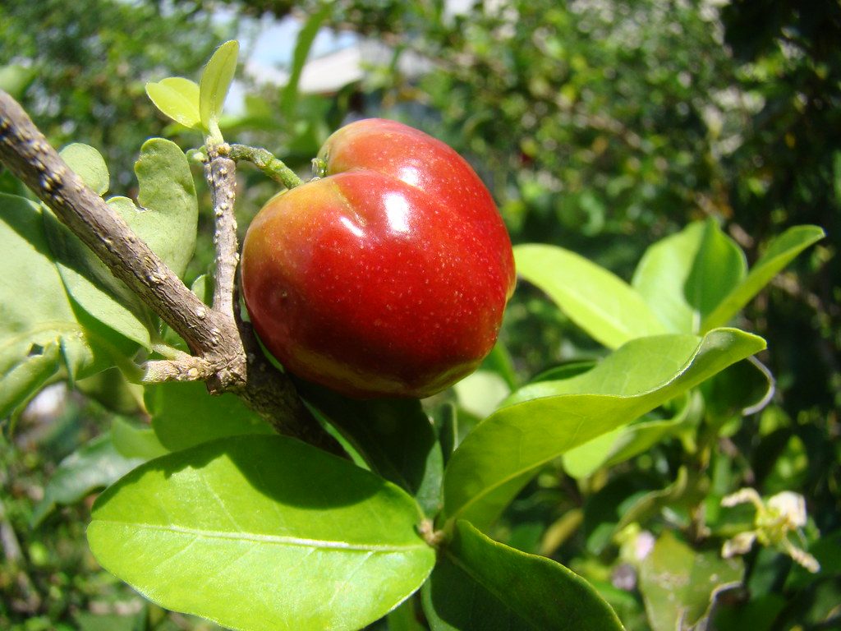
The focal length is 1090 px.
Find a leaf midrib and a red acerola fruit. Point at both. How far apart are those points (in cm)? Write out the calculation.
Leaf midrib: at (271, 538), depth: about 9.5 cm
Red acerola fruit: at (381, 268), depth: about 9.0 cm
Gap across the image: about 2.5 cm
Depth gap = 9.5 - 9.0 = 0.5 cm
Distance = sqrt(gap across the image^2 + depth gap^2) = sqrt(2.5^2 + 0.5^2) = 2.5 cm
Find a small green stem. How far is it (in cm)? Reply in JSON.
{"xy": [265, 164], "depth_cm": 9.6}
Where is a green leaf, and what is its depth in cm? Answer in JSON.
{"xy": [578, 415], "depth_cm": 9.2}
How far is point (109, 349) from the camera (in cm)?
9.1
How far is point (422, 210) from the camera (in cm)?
9.2
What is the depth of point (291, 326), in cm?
9.1
